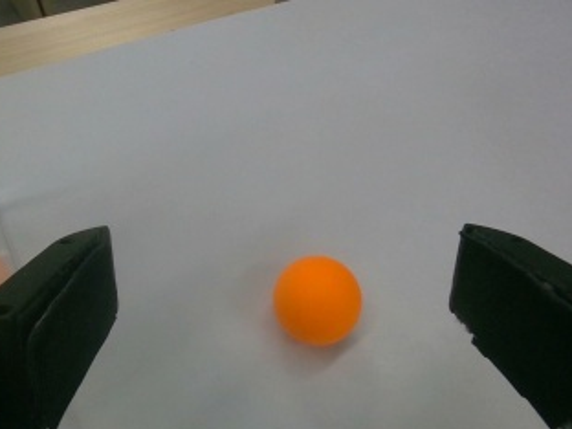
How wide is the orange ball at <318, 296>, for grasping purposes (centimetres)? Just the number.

3.8

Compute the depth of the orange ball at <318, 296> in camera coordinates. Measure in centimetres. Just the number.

16.8

